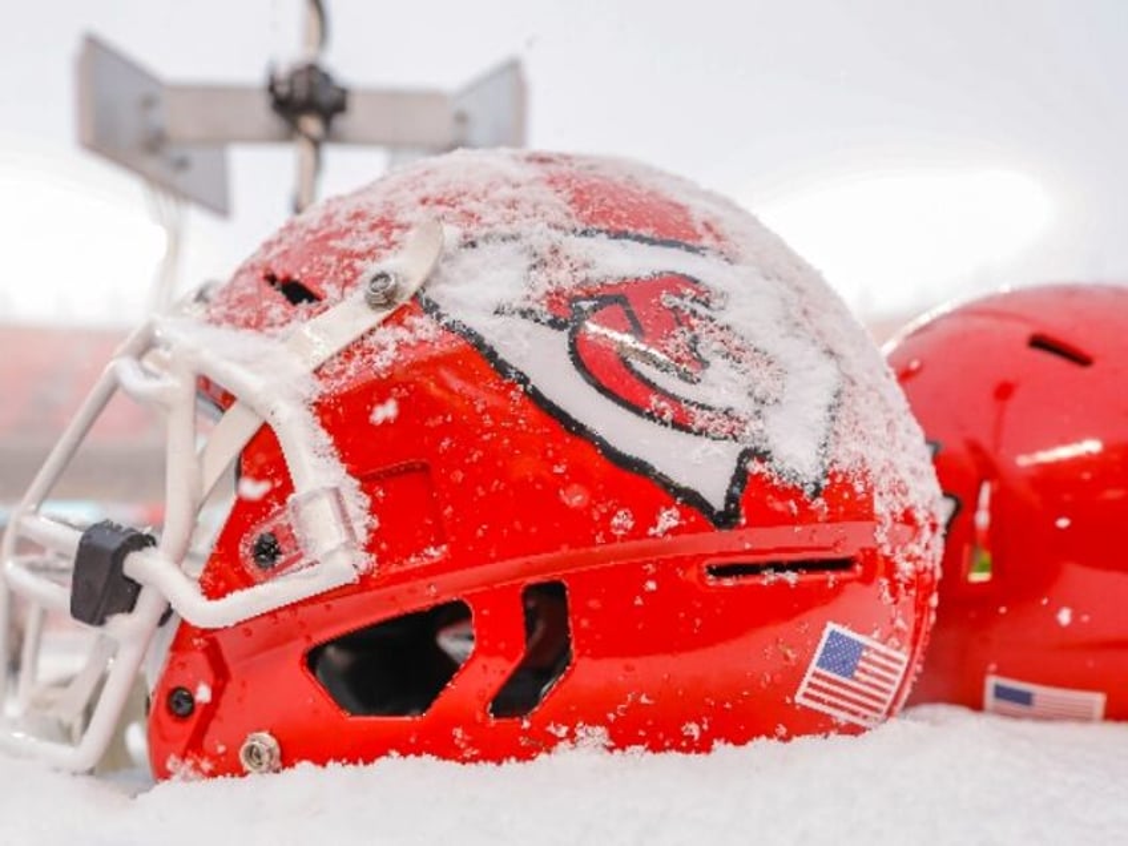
### How far is the helmet ear hole at (393, 663) from where the picture was taken? (Unit: cm)
67.6

### Compute the real length of the arrowhead logo at (652, 357). (Unit: cm)
14.1

### Measure the american flag decal at (1040, 700) for me, longest side. (Unit: cm)
4.8

### Next: overall length of the helmet vent slot at (777, 568). (Unit: cm)
5.0

### What's the camera's distance to the arrowhead logo at (652, 357)? (Unit: cm)
51.3

